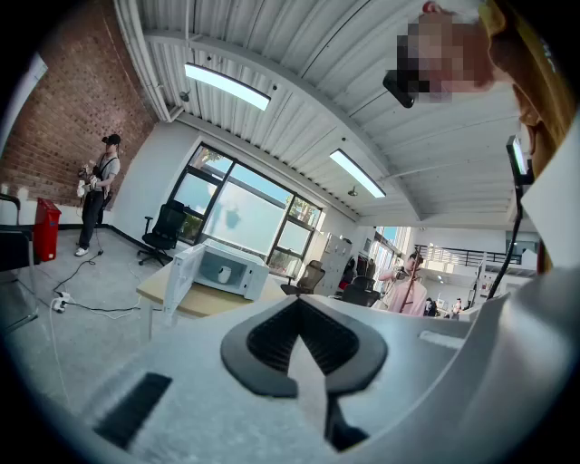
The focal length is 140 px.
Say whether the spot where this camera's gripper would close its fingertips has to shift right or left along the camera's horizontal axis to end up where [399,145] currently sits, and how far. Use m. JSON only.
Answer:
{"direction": "right", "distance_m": 1.399}

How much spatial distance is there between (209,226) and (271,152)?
2074mm

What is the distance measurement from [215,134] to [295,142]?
5.642 ft

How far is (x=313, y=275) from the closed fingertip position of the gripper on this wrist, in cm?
272.1

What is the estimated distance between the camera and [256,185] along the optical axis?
10.237 feet

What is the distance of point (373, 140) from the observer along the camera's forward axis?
148.9 cm

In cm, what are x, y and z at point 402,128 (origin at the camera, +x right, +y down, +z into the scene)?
(129.3, -119.8, 111.0)

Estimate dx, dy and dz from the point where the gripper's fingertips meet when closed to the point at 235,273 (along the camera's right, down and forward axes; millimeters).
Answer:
(-427, 262, 829)

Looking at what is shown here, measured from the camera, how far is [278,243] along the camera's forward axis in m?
3.40

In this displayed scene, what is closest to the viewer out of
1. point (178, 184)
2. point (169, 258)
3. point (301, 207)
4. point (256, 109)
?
point (256, 109)

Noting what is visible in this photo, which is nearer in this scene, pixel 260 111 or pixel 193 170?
pixel 260 111

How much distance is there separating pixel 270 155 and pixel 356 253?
357.2cm

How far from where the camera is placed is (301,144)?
2169mm

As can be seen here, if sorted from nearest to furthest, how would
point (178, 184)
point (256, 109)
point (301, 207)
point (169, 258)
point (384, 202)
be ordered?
1. point (256, 109)
2. point (169, 258)
3. point (178, 184)
4. point (384, 202)
5. point (301, 207)

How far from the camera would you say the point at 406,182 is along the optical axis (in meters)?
1.87

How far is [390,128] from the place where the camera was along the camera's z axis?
120.3 centimetres

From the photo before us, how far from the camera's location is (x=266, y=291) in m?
1.10

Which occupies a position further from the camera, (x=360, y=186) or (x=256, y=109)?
(x=360, y=186)

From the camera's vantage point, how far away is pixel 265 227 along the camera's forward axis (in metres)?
3.24

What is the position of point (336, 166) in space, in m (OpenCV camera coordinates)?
(0.837, -1.211, 2.374)

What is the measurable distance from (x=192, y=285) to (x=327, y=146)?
2.42 m

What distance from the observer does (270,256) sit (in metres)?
3.29

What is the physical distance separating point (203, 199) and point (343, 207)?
356.4cm

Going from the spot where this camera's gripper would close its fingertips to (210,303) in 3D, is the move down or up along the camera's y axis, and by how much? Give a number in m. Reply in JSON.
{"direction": "down", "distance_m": 0.323}

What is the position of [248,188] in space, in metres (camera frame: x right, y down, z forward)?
(-1.014, -0.972, 3.042)

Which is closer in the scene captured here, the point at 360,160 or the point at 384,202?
the point at 360,160

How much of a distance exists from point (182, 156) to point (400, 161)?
3.89 metres
